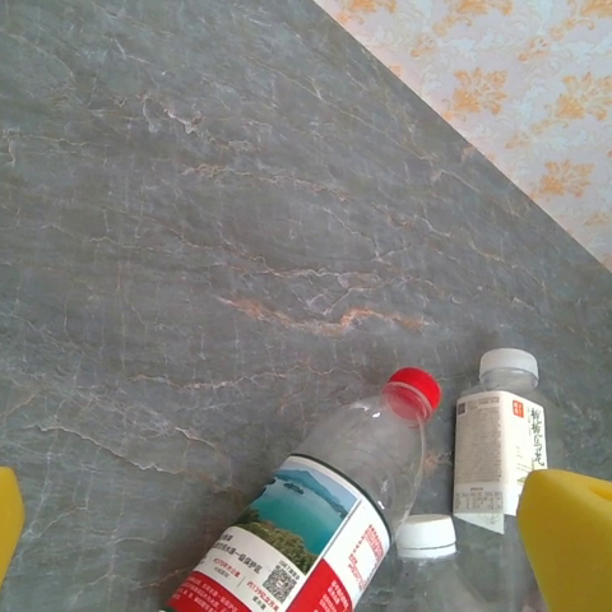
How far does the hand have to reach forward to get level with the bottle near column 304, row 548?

74mm

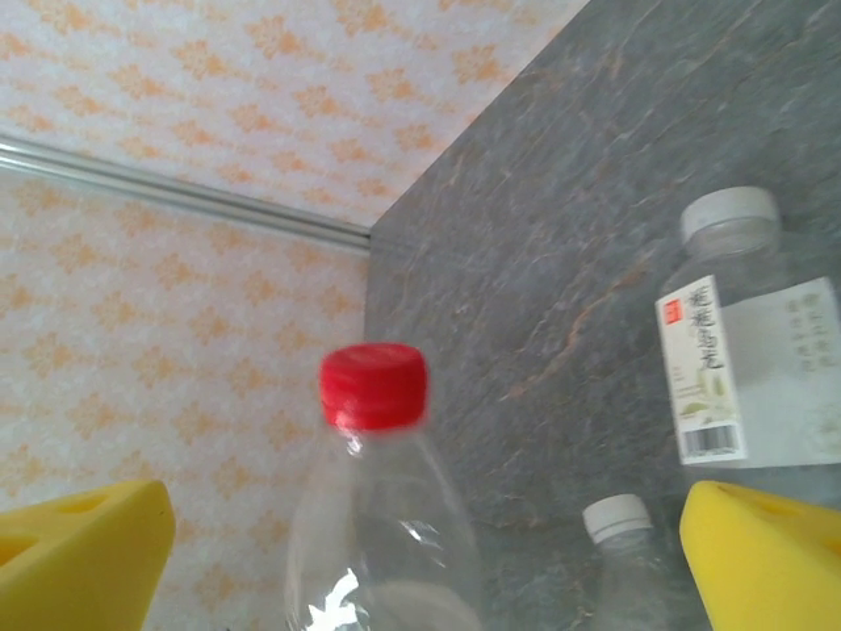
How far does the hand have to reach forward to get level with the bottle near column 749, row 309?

165mm

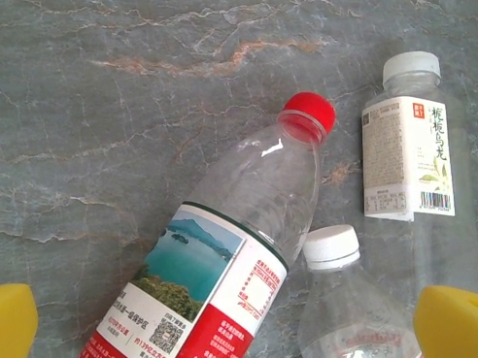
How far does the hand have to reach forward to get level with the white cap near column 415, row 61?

221mm

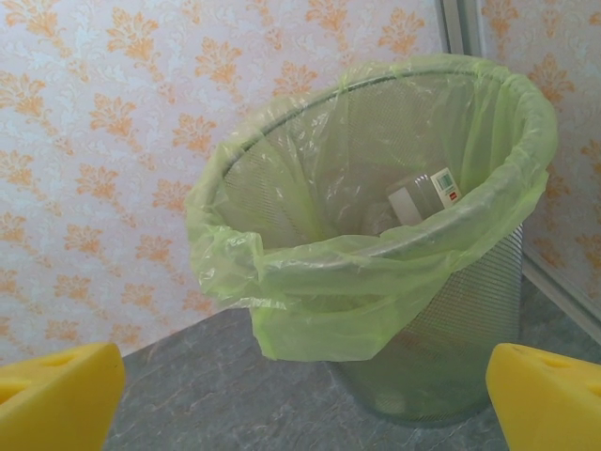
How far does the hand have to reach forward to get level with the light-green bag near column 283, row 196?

300mm

